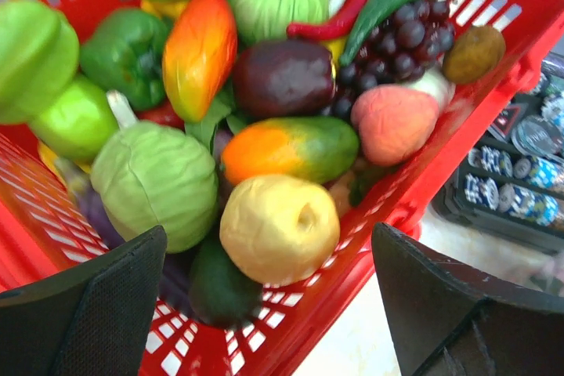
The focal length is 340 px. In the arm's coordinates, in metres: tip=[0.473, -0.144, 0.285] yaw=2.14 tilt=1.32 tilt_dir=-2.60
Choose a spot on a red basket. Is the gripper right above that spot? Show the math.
Red basket: pixel (22, 235)
Going straight down, the gripper lands at: (264, 255)
Offset right in the picture ~ -0.113 m
Offset up in the picture ~ 0.000 m
Picture right, in the arm's axes = (cos(yaw), sin(yaw)) = (cos(2.14), sin(2.14)) = (-0.539, 0.842)
Picture up, in the arm's axes = (-sin(yaw), cos(yaw)) = (-0.842, -0.539)
Move = offset right * picture right + offset up * picture up = -0.113 * (-0.539, 0.842) + 0.000 * (-0.842, -0.539) = (0.061, -0.095) m
Goal = tip + move = (0.473, -0.144) + (0.061, -0.095) = (0.534, -0.239) m
Distance to move = sqrt(0.061**2 + (-0.095)**2) = 0.113 m
Lined up (within 0.02 m)? 0.113 >= 0.02, so no
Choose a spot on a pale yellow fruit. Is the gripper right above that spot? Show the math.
Pale yellow fruit: pixel (280, 219)
Going straight down, the gripper lands at: (264, 255)
Offset right in the picture ~ 0.009 m
Offset up in the picture ~ 0.017 m
Picture right, in the arm's axes = (cos(yaw), sin(yaw)) = (cos(2.14), sin(2.14)) = (-0.539, 0.842)
Picture up, in the arm's axes = (-sin(yaw), cos(yaw)) = (-0.842, -0.539)
Move = offset right * picture right + offset up * picture up = 0.009 * (-0.539, 0.842) + 0.017 * (-0.842, -0.539) = (-0.019, -0.002) m
Goal = tip + move = (0.473, -0.144) + (-0.019, -0.002) = (0.454, -0.146) m
Distance to move = sqrt((-0.019)**2 + (-0.002)**2) = 0.019 m
Lined up (within 0.02 m)? 0.019 < 0.02, so yes
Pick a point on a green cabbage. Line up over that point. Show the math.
Green cabbage: pixel (153, 175)
Going straight down, the gripper lands at: (264, 255)
Offset right in the picture ~ -0.070 m
Offset up in the picture ~ 0.054 m
Picture right, in the arm's axes = (cos(yaw), sin(yaw)) = (cos(2.14), sin(2.14)) = (-0.539, 0.842)
Picture up, in the arm's axes = (-sin(yaw), cos(yaw)) = (-0.842, -0.539)
Move = offset right * picture right + offset up * picture up = -0.070 * (-0.539, 0.842) + 0.054 * (-0.842, -0.539) = (-0.008, -0.088) m
Goal = tip + move = (0.473, -0.144) + (-0.008, -0.088) = (0.465, -0.232) m
Distance to move = sqrt((-0.008)**2 + (-0.088)**2) = 0.088 m
Already lined up (within 0.02 m)? 0.088 >= 0.02, so no
